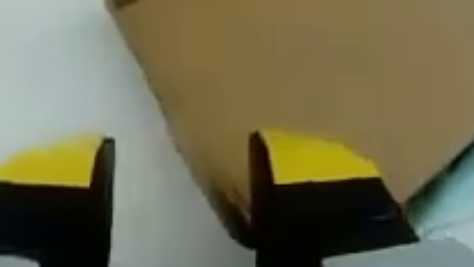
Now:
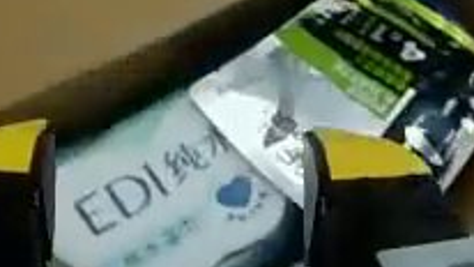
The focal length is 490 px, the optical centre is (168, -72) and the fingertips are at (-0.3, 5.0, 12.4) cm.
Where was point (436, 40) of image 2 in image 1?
out of view
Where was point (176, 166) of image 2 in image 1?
out of view
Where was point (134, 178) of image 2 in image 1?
out of view
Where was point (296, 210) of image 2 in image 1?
out of view
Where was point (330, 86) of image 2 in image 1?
out of view
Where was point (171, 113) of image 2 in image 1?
out of view
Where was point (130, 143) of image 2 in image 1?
[467, 210]
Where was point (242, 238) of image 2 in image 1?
out of view
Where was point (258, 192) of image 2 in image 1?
out of view
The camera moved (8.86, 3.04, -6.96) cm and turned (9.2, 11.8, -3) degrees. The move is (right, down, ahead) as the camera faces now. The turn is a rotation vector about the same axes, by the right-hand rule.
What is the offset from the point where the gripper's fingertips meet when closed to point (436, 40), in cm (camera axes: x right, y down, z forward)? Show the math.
Same point in image 1: out of view, so can't triangulate
Depth ≈ 24.5 cm
Right of the camera ≈ 15.3 cm
Down from the camera ≈ 6.4 cm
From the fingertips = (right, down, depth) - fingertips = (15.3, 6.4, 24.5) - (-0.3, 5.0, 12.4) = (15.6, 1.4, 12.1) cm
Between the fingers? no
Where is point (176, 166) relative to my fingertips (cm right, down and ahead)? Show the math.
Same point in image 1: out of view, so can't triangulate
Depth ≈ 18.6 cm
Right of the camera ≈ 0.3 cm
Down from the camera ≈ 9.9 cm
From the fingertips = (right, down, depth) - fingertips = (0.3, 9.9, 18.6) - (-0.3, 5.0, 12.4) = (0.6, 4.9, 6.2) cm
Between the fingers? no
